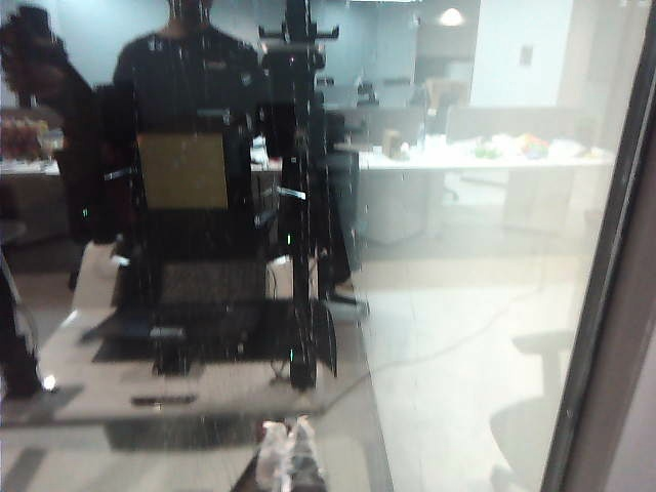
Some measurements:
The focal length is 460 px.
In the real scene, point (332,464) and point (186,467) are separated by 278 mm, point to point.
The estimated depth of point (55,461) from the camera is 899 mm.
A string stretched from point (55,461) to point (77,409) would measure 132 mm.
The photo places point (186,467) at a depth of 888 mm.
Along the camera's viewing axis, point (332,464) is 906 mm out.
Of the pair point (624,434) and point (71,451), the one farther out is point (71,451).
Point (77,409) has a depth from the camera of 1015 mm.
